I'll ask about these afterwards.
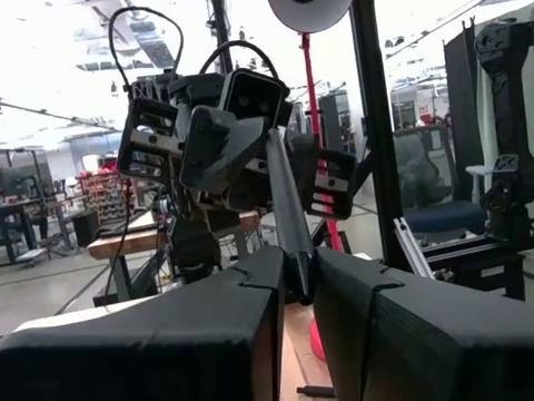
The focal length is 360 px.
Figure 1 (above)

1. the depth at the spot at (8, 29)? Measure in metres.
3.99 metres
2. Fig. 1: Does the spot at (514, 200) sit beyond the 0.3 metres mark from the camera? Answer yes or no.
yes
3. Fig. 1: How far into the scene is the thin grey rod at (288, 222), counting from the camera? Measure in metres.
0.11 metres
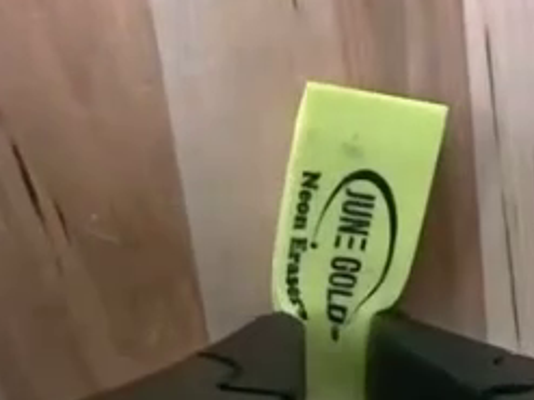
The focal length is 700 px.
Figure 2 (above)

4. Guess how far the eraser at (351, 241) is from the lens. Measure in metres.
0.10 metres
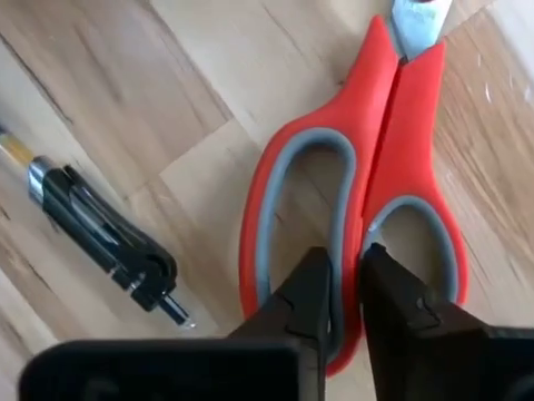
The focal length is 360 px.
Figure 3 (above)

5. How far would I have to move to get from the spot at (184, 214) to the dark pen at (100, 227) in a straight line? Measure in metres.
0.02 metres
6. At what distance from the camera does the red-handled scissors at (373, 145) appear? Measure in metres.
0.09 metres
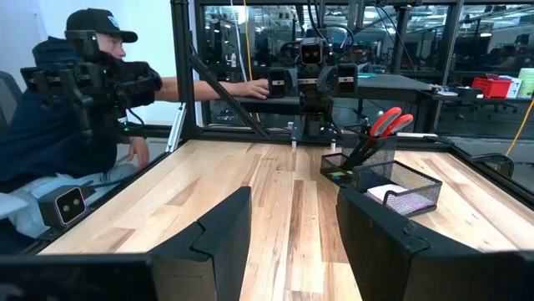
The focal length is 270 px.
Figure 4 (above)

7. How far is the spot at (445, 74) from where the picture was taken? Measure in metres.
3.41 metres
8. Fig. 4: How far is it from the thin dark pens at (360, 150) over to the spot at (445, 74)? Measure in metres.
3.66 metres
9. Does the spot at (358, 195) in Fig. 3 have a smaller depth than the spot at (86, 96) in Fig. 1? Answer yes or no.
yes
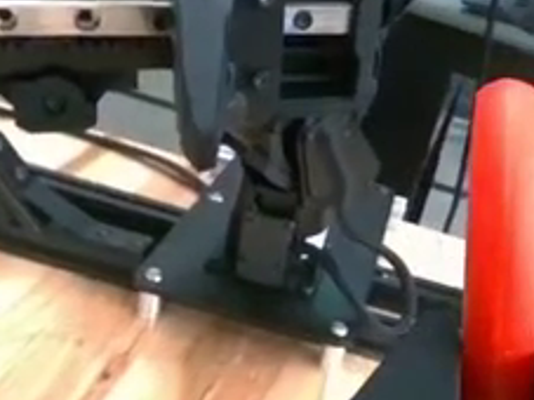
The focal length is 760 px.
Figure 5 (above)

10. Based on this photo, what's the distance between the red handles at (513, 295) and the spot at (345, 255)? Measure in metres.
0.37 metres
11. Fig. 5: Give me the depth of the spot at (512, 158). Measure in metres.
0.08 metres
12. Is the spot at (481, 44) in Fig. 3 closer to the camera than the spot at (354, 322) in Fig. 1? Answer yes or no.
no
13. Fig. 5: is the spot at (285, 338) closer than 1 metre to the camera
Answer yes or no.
yes
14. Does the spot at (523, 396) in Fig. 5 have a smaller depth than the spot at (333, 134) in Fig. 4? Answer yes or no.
yes
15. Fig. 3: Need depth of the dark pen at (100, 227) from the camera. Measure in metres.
0.11 metres
